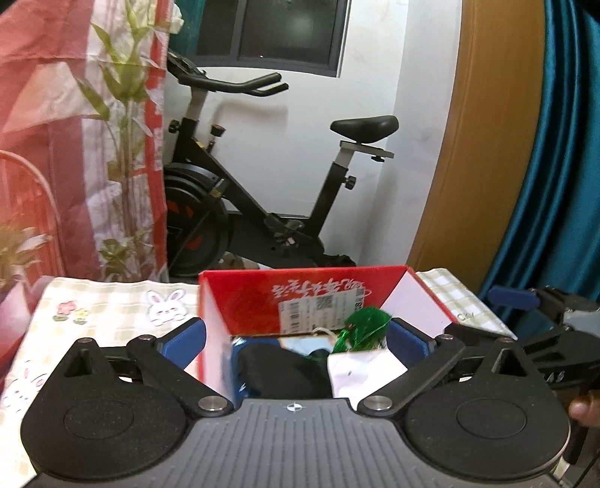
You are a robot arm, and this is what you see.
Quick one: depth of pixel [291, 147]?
approx. 121.7 centimetres
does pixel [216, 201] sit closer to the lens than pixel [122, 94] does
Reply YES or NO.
NO
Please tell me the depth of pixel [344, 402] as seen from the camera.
approx. 6.2 centimetres
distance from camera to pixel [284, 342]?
approx. 36.0 centimetres
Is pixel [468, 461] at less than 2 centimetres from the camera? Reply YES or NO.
NO
